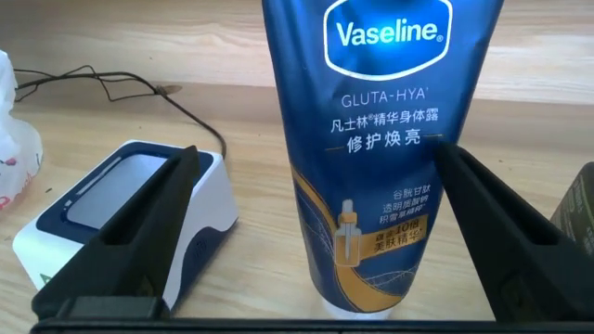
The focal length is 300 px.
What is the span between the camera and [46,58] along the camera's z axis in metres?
0.616

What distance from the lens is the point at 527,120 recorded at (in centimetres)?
36.6

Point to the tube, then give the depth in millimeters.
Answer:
[380,159], 104 millimeters

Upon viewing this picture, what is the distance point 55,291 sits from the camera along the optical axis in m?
0.063

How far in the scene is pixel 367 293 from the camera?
0.464 ft

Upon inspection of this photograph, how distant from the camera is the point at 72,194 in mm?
199

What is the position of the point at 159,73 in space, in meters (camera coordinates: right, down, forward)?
(-0.256, -0.181, 0.562)

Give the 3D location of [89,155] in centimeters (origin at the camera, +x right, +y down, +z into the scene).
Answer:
(-25.2, -1.8, 36.7)

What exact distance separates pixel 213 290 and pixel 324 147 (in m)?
0.160

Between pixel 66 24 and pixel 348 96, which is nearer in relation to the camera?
pixel 348 96

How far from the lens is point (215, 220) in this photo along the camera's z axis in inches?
8.61

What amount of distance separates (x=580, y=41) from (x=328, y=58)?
0.441 m

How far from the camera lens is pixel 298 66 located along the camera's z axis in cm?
8.7

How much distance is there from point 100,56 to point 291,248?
0.576m

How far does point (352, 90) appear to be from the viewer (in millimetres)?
89

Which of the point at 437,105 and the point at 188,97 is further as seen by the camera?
the point at 188,97

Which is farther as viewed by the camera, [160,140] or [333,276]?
[160,140]

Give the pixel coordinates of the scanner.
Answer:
(122, 213)

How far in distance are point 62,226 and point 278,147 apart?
0.727ft
